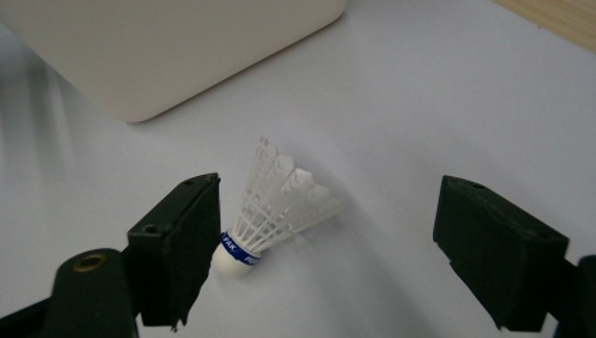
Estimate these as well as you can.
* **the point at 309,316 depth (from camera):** 17.0cm
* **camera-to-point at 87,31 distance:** 18.4cm
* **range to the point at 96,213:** 22.6cm
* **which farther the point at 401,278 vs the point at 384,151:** the point at 384,151
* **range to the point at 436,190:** 19.6cm
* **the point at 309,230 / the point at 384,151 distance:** 7.7cm
